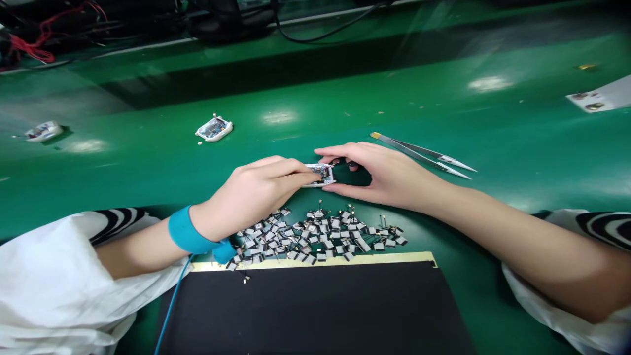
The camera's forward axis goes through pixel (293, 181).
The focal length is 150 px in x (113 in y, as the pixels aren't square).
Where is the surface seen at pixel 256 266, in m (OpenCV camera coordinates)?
(-0.037, 0.113, 0.153)

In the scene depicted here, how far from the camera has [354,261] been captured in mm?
147

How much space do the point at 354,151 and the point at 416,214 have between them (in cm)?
11.3

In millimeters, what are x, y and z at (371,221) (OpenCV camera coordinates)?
(85, 59, 165)

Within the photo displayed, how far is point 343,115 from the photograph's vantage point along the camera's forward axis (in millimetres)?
228

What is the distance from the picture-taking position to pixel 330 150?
0.155 meters

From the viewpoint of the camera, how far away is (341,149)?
0.147m

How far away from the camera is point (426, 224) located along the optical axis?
156mm

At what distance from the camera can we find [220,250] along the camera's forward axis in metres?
0.147

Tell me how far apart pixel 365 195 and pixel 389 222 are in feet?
0.164

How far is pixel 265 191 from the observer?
0.114m

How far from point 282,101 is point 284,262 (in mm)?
296

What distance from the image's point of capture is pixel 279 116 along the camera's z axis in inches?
9.31

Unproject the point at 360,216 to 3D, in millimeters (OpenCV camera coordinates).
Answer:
(74, 52, 168)

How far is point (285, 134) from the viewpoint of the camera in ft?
0.727
